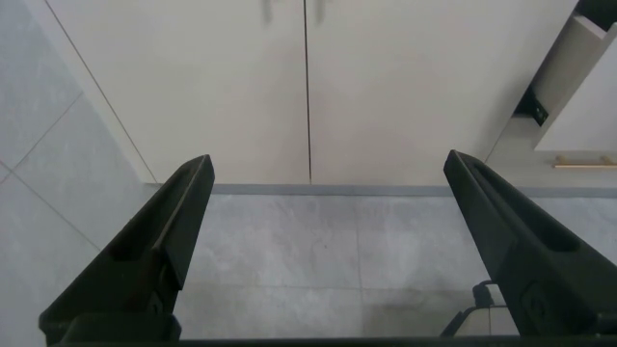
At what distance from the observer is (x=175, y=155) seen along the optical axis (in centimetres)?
70.8

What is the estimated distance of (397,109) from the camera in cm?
61.1

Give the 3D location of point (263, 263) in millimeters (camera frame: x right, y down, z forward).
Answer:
(-104, 207, 743)

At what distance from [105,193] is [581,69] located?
0.875 m

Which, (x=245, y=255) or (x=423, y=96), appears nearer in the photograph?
(x=423, y=96)

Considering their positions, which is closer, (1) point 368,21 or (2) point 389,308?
(1) point 368,21

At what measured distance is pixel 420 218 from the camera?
2.719ft

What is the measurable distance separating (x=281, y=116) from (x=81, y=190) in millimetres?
402

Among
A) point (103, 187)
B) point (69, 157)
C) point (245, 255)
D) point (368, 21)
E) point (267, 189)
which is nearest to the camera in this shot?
point (368, 21)

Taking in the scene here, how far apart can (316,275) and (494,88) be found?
0.525 metres

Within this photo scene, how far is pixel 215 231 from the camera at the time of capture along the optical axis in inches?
31.26

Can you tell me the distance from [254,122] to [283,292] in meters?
0.374

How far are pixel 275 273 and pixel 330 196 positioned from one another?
265 mm

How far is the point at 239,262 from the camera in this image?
74.2cm

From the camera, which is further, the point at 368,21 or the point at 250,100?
the point at 250,100

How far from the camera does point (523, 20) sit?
1.585ft

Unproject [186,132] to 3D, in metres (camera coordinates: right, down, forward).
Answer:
(-0.252, -0.090, 0.657)

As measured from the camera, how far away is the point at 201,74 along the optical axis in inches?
21.91

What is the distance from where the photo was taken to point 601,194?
2.844ft

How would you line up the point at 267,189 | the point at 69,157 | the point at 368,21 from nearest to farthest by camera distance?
the point at 368,21 < the point at 69,157 < the point at 267,189

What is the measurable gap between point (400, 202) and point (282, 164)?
0.353 m

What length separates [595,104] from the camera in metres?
0.484

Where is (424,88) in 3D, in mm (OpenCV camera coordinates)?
(213, -159, 575)
